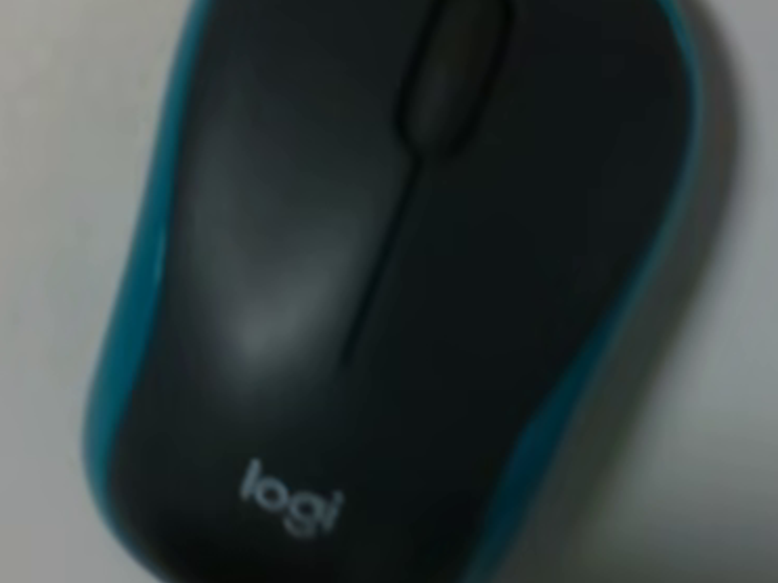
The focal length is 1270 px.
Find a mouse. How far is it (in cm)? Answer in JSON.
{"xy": [416, 193], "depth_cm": 12.9}
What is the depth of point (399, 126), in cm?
12.9
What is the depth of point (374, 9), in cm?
12.9
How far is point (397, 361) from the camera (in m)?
0.13
